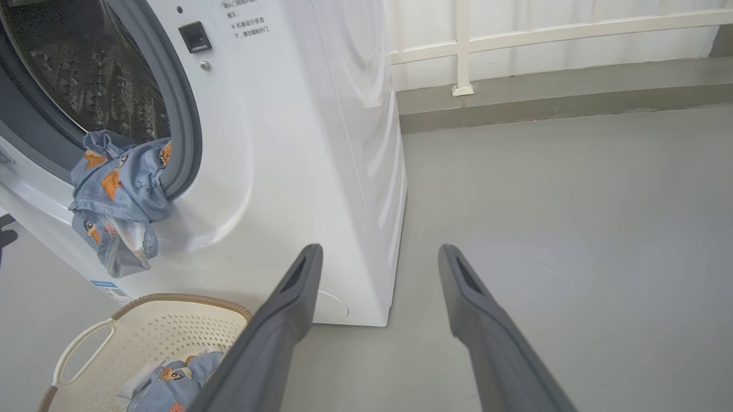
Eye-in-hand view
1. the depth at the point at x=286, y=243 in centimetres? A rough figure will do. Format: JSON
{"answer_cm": 37}
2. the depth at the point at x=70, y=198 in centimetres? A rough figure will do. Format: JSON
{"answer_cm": 42}
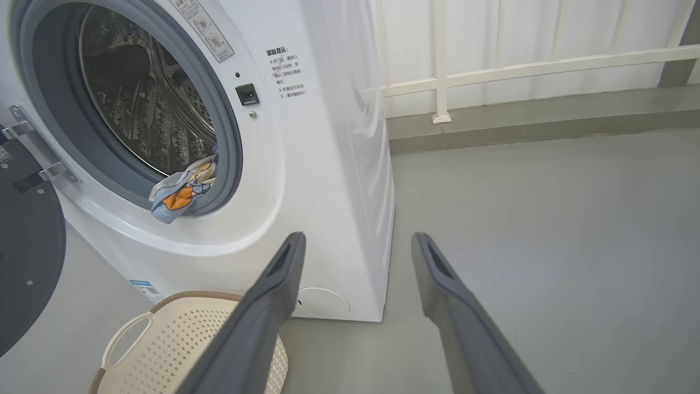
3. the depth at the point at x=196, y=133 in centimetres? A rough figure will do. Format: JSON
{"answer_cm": 60}
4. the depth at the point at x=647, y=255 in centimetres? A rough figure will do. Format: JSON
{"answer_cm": 49}
